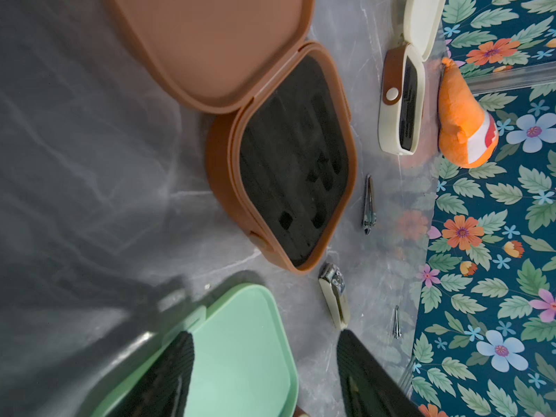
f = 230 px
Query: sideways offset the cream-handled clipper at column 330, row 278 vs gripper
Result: 5.2 cm to the right
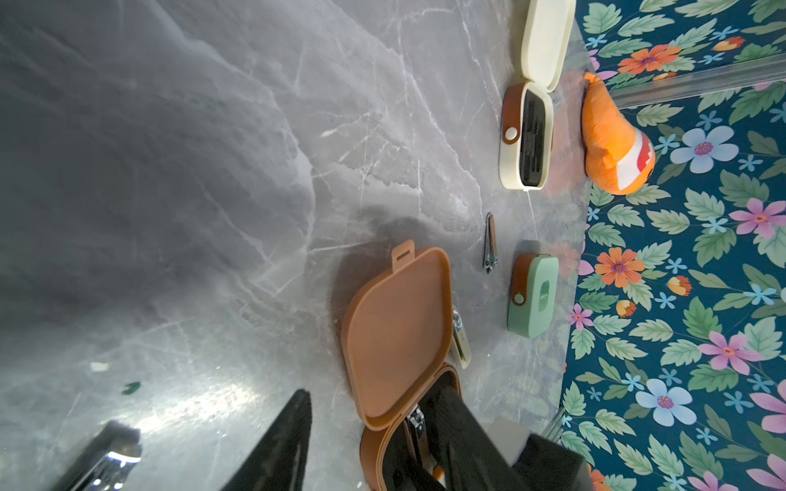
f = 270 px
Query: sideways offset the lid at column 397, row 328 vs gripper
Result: 1.2 cm to the right
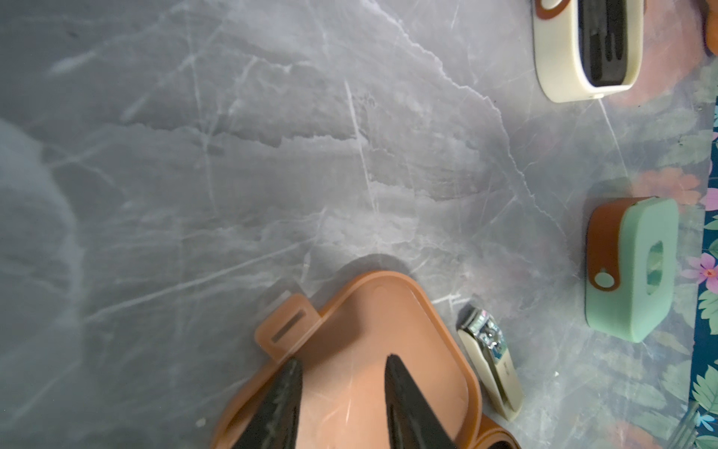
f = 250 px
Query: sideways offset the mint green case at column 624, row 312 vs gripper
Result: 21.5 cm to the right
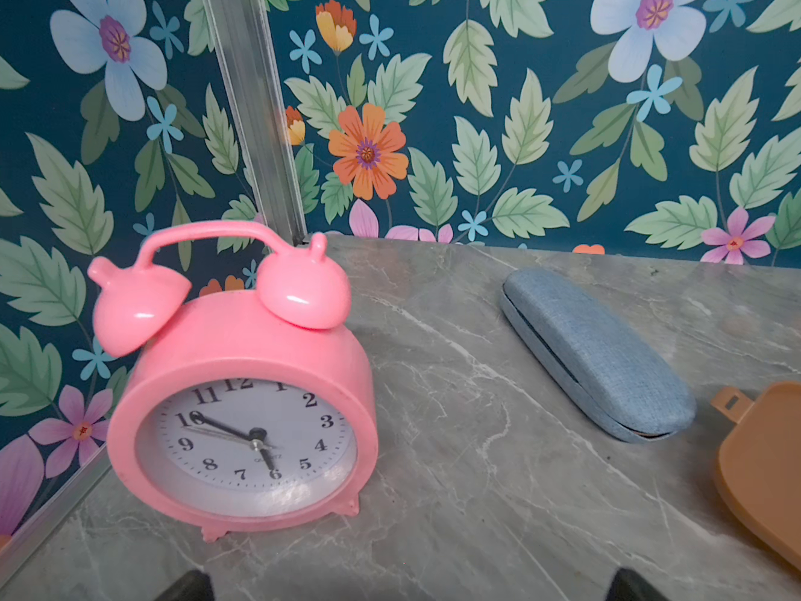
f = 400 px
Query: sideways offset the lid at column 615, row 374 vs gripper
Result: 11.6 cm to the right
